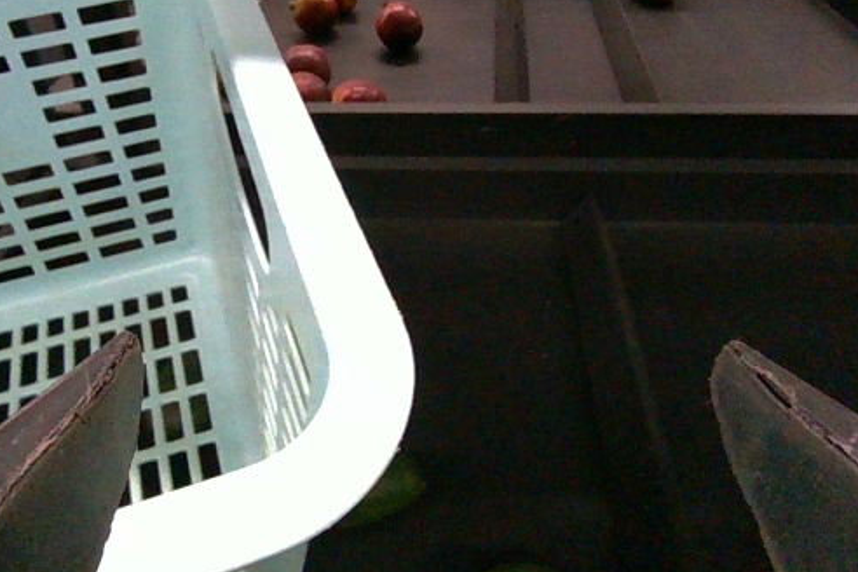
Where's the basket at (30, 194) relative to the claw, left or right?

left

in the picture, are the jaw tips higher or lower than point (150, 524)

higher

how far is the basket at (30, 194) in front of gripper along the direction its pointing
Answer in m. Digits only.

0.260

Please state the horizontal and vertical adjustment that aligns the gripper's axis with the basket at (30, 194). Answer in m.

left: 0.197 and down: 0.116

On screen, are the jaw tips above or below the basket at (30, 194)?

below

